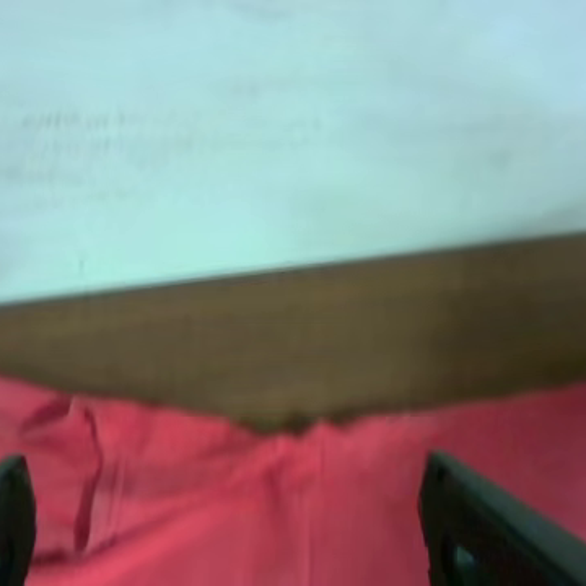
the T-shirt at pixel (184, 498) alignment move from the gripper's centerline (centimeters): 2.5 to the left and 15.4 down
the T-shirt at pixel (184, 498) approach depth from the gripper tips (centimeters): 13.8
